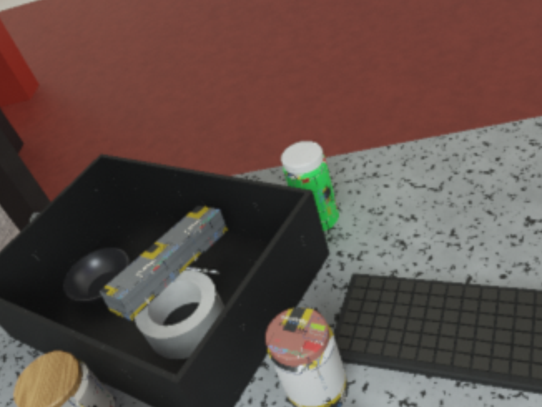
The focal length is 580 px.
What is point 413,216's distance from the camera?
0.829 metres

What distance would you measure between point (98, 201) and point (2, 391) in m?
0.330

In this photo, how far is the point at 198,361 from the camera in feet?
1.946

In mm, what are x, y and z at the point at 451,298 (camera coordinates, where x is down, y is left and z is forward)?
(113, -213, 688)

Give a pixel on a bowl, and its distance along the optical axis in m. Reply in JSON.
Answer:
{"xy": [93, 274], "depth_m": 0.897}

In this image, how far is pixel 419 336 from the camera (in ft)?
2.171

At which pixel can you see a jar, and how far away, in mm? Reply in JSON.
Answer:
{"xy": [311, 175], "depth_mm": 781}

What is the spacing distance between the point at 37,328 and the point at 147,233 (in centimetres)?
27.4

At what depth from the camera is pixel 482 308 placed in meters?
0.667

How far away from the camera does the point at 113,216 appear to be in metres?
0.986

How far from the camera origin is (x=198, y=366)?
1.950ft

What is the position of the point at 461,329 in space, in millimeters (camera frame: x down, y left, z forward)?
(144, -214, 653)

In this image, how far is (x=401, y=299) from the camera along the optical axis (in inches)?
27.74

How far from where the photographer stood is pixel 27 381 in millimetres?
650
